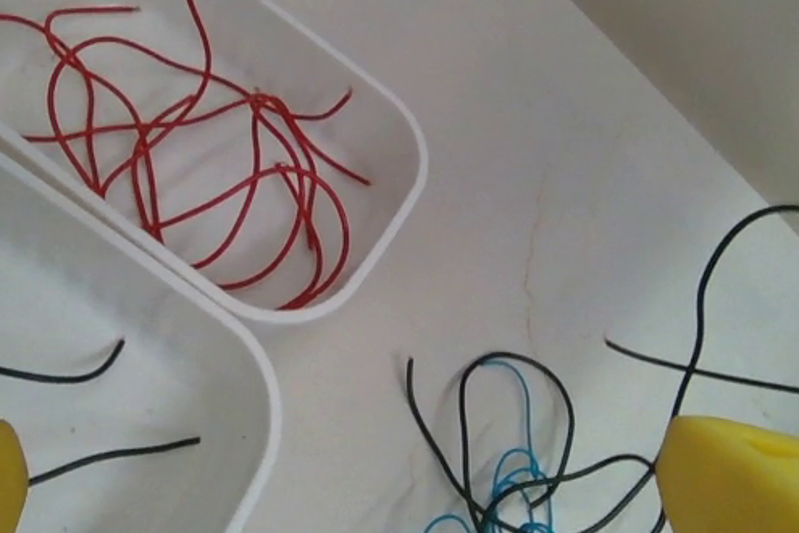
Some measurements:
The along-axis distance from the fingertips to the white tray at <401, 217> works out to 22.5 centimeters.
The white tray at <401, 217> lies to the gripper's right.
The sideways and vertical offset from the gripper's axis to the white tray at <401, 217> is 3.3 centimeters right and 7.0 centimeters down.
